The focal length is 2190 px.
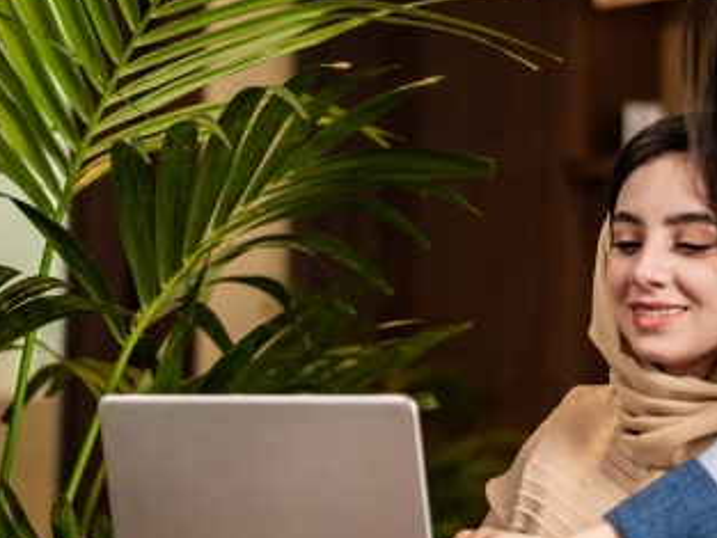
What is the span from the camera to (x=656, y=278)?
2.33 m

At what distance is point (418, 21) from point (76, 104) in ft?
1.26

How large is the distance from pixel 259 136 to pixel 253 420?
0.60 meters

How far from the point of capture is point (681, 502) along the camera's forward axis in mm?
1697

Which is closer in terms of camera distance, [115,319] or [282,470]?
[282,470]

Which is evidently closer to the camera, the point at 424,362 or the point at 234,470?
the point at 234,470

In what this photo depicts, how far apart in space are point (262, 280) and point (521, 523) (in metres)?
0.39

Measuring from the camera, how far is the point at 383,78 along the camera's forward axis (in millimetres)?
4801

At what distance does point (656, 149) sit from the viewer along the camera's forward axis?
240 cm

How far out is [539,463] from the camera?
2.41m

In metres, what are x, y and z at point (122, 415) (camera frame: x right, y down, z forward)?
(-0.19, 0.12, 1.82)

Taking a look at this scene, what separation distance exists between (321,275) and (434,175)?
8.35 feet

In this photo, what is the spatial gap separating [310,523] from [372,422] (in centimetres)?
12

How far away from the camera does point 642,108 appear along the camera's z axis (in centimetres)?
440

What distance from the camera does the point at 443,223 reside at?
15.2 feet

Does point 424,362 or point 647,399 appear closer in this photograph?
point 647,399

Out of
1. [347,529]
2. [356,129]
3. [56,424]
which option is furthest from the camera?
[56,424]

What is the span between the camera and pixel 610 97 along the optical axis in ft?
14.7

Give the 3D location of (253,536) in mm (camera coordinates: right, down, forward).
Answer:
(-83, 211, 1737)

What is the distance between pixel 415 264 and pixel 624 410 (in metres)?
2.31

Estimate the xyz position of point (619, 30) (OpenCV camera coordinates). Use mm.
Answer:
(542, -495, 4522)

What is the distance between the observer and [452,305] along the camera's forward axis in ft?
15.1

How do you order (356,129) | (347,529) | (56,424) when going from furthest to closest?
1. (56,424)
2. (356,129)
3. (347,529)
